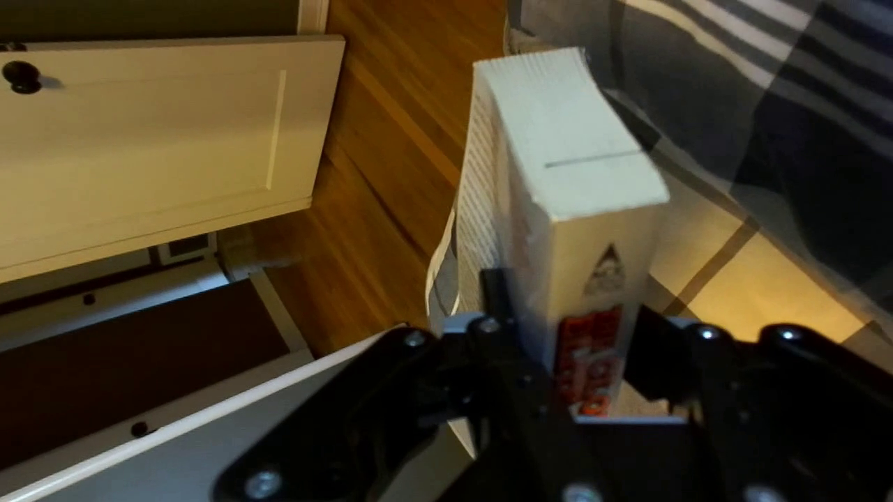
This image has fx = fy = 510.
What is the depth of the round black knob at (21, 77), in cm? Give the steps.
Actual size ≈ 8.1 cm
Edges: (19, 60), (24, 94)
Size in pixels = sqrt((24 - 19)^2 + (94 - 60)^2) = 34 px
Distance = focal length * actual size / size in pixels = 510 * 8.1 / 34 = 121.5 cm
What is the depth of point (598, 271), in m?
0.11
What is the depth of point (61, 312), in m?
3.54
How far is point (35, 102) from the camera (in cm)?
134.3
